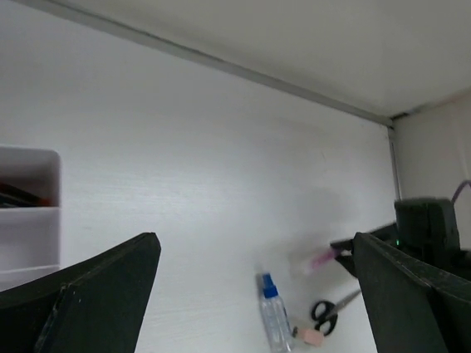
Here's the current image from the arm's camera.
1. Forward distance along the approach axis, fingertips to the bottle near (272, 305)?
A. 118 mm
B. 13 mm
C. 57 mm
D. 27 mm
A. 118 mm
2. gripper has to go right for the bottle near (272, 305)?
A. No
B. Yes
B. Yes
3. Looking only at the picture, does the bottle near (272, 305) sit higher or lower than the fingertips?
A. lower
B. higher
A. lower
